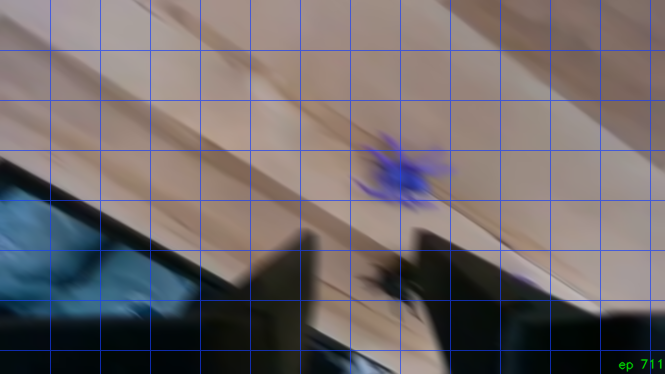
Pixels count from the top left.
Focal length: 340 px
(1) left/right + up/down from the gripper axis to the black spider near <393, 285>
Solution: right by 1.6 cm / down by 4.6 cm
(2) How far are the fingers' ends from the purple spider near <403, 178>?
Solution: 2.9 cm
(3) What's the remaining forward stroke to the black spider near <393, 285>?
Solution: 4.1 cm
